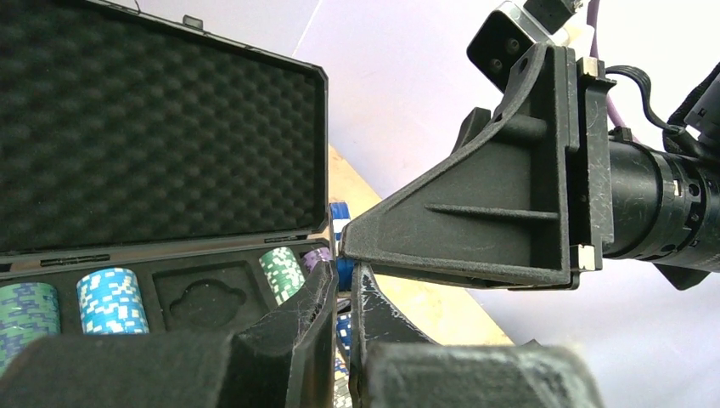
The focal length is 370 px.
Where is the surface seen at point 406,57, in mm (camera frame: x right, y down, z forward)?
(71, -261, 635)

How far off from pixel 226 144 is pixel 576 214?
35.1 centimetres

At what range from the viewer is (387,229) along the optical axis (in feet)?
0.43

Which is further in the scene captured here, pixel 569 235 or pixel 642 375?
pixel 642 375

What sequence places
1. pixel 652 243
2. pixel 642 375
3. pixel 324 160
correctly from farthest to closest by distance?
pixel 642 375 > pixel 324 160 > pixel 652 243

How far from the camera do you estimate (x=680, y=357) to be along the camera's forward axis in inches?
21.30

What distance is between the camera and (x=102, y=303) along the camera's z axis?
0.26 m

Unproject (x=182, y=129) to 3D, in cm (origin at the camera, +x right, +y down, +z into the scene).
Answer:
(-18.1, -7.7, 36.1)

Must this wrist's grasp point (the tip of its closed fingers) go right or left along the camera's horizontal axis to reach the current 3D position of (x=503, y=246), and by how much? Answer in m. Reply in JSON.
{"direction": "right", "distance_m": 0.059}

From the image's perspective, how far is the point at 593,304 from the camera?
23.11 inches

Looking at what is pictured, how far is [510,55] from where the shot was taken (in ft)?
0.67

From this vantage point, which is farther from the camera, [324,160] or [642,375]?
[642,375]

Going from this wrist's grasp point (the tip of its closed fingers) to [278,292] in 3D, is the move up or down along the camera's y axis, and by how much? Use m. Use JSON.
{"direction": "down", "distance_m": 0.060}

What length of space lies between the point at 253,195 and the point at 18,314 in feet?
0.73

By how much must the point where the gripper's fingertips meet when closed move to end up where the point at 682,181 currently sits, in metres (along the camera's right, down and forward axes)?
(0.145, -0.036, 0.008)

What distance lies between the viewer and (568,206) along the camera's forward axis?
0.14 metres

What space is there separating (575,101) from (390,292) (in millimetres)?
441

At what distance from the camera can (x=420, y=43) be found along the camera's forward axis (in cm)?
61.6

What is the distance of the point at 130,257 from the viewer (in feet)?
1.03

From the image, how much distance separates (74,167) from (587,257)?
0.37 metres

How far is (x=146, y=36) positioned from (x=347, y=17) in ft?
1.42

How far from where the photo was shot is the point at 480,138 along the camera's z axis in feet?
0.46

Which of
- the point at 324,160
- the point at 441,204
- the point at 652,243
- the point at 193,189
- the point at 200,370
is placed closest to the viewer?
the point at 200,370

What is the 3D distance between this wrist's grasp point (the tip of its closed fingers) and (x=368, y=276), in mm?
30

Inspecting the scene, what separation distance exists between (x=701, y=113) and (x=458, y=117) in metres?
0.47

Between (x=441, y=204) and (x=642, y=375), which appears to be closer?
(x=441, y=204)

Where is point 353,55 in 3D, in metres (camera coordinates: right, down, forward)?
(-0.022, -0.287, 0.689)
